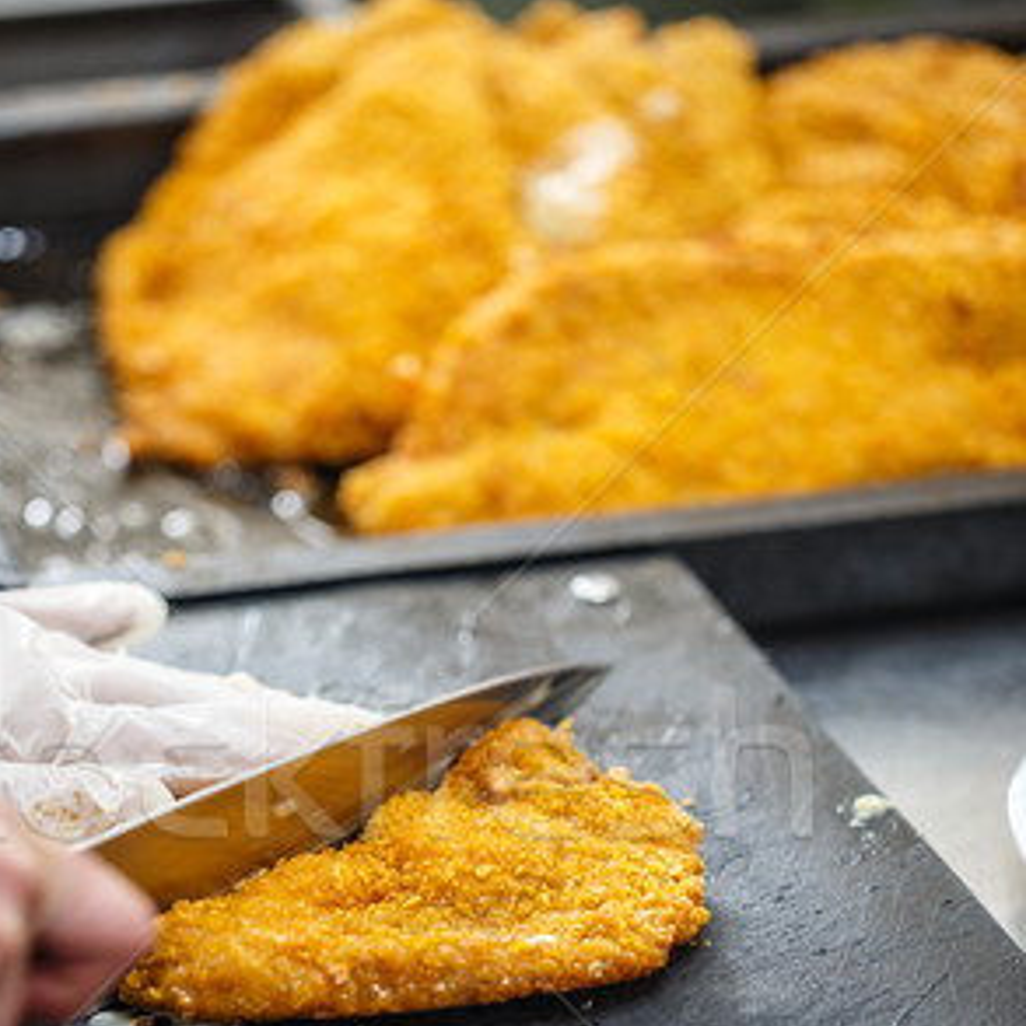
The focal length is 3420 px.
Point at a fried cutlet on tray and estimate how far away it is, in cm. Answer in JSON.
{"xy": [397, 208], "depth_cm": 126.1}
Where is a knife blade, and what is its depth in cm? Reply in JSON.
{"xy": [323, 786], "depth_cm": 92.4}
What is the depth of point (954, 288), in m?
1.159
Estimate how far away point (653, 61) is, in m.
1.302
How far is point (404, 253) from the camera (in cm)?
124.6
